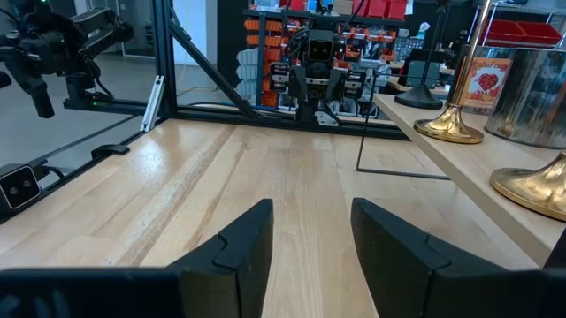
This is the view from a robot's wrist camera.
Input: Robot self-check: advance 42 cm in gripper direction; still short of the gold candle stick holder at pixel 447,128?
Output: Nope.
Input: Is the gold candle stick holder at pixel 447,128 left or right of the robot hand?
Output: Right.
